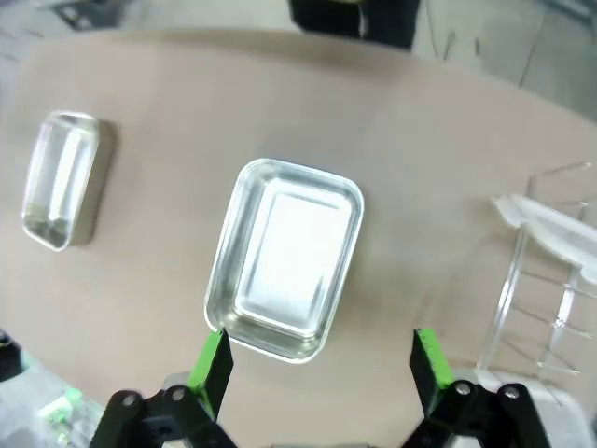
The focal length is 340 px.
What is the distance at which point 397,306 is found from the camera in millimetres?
346

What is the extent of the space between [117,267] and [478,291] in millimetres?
452

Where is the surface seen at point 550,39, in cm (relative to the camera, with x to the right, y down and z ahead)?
(116.4, -89.2, 105.6)

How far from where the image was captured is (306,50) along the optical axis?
36.9cm

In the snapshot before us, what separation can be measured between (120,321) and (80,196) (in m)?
0.178

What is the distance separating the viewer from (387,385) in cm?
34.7

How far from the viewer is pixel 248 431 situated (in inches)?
14.92

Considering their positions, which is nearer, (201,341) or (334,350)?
(334,350)

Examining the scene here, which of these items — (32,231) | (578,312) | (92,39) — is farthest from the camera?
(92,39)

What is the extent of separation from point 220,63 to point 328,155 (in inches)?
7.47

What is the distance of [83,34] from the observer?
1.453 feet

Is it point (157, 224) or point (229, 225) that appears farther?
point (157, 224)

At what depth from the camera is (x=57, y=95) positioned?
0.450 m

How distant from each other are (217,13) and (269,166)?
1.523 metres

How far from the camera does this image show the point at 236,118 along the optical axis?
0.383m

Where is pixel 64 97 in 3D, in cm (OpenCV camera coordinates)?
(-39.9, -23.0, 44.5)

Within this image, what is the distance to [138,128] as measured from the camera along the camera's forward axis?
0.411 metres

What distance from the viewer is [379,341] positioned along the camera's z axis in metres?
0.350

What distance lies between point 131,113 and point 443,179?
0.412 meters

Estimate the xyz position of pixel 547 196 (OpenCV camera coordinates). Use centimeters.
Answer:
(28.5, -4.1, 31.3)

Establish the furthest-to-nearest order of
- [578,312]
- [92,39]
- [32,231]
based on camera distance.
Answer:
1. [92,39]
2. [32,231]
3. [578,312]

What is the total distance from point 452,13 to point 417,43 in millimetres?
257
